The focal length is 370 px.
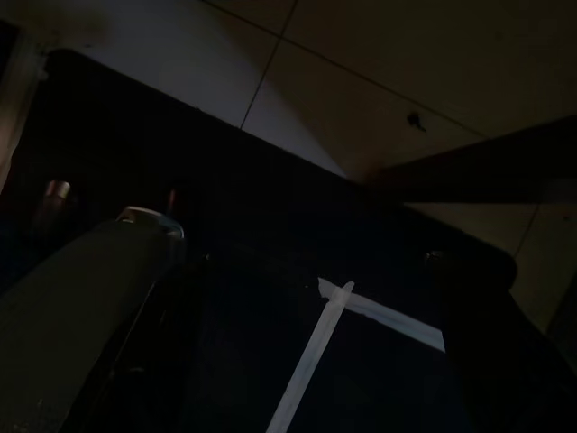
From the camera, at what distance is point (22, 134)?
2.033ft

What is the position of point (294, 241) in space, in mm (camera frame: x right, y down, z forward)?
(5, 60, 658)

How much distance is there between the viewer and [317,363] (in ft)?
2.202

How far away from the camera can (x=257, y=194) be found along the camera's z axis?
649mm

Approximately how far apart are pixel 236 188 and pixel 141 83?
243mm

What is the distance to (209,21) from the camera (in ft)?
2.070

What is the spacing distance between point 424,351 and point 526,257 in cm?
27.2

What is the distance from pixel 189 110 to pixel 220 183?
0.452 ft

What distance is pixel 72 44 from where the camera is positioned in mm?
616

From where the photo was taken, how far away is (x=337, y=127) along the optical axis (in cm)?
65.4

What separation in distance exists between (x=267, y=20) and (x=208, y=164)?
0.895 feet

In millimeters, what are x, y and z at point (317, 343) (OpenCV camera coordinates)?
(48, 250, 670)

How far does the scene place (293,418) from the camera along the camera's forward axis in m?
0.672

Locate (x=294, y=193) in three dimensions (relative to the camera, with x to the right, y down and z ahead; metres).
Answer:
(0.005, -0.027, 0.655)

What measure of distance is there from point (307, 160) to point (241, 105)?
15.1cm

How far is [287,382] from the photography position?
0.669m

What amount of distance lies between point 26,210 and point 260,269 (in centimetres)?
41.7

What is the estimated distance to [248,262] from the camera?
0.654 metres
